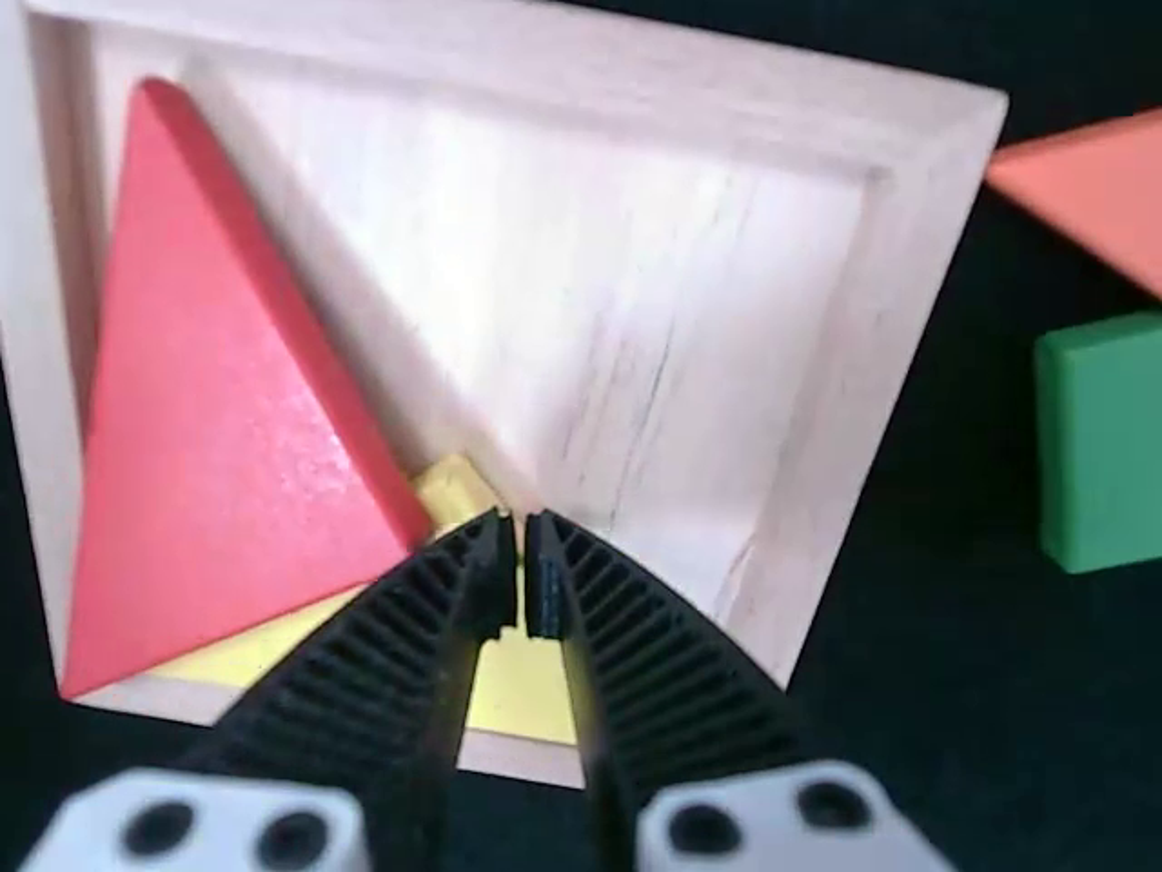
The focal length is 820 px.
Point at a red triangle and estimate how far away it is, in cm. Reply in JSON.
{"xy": [220, 402], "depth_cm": 11.8}
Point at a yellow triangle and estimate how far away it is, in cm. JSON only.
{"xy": [518, 682], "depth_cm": 14.5}
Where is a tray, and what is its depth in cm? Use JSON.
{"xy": [547, 82], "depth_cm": 10.2}
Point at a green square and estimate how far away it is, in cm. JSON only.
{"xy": [1099, 438], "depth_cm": 11.7}
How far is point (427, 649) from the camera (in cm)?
10.0
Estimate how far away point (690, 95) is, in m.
0.102
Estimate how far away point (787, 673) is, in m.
0.142
